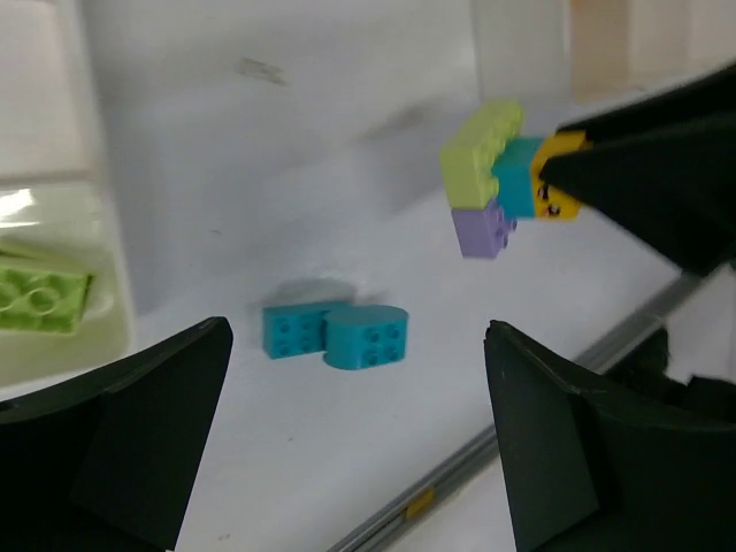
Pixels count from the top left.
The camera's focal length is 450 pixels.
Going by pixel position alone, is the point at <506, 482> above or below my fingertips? Below.
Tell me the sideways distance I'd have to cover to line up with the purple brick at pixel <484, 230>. 6.6 centimeters right.
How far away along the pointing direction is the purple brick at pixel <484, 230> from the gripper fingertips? 8.6 centimeters.
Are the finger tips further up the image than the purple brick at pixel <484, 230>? No.
